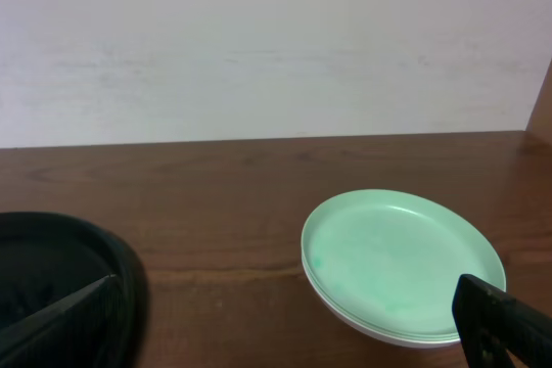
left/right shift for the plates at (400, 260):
Right 116 mm
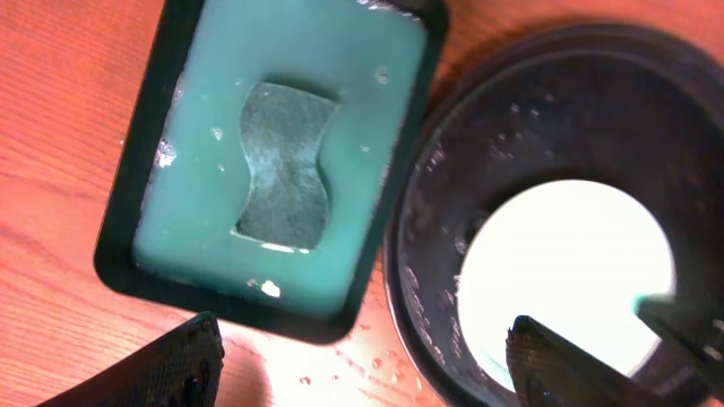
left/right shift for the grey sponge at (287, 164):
Left 57 mm
